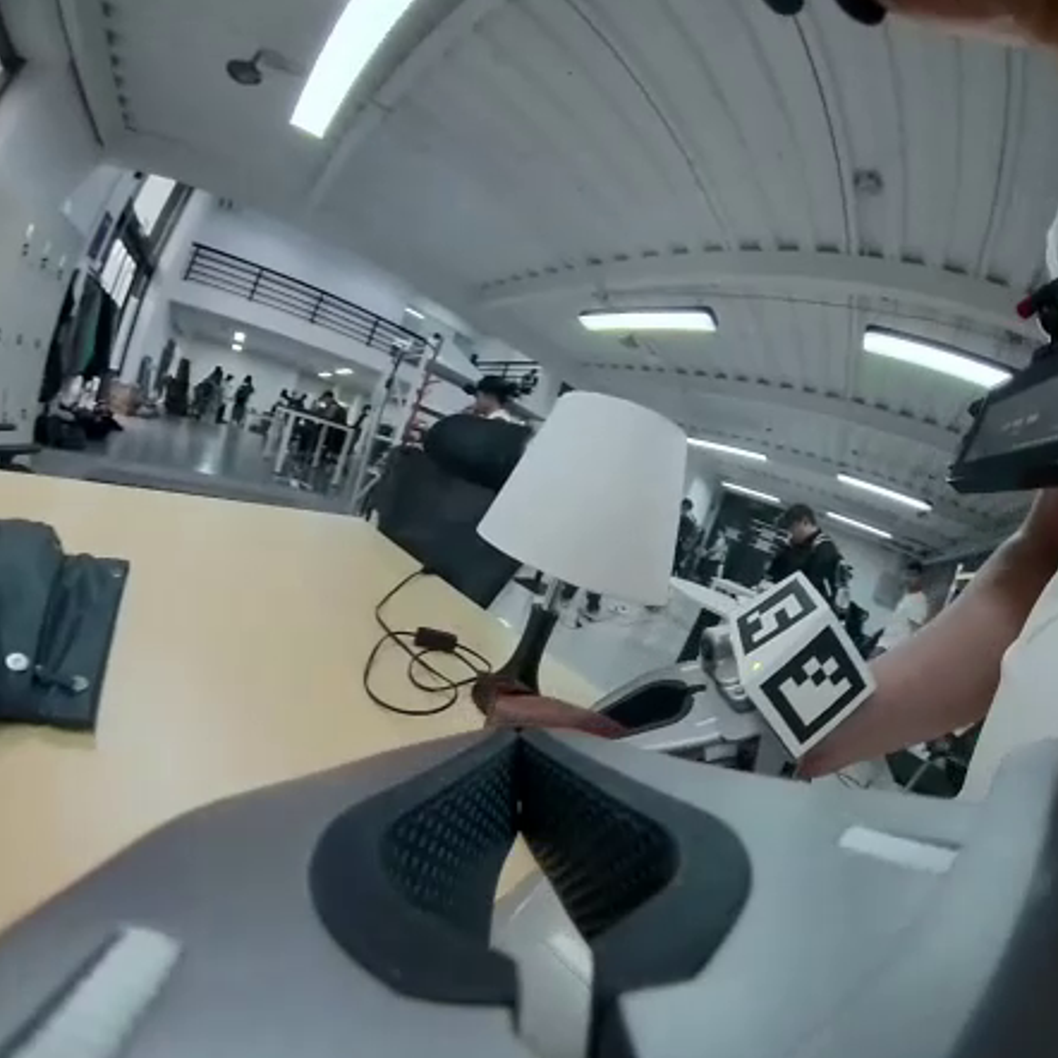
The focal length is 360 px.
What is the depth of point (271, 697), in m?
0.299
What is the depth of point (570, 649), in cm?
264.4
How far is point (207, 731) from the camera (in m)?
0.228
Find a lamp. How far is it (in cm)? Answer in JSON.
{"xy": [587, 511], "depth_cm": 31.3}
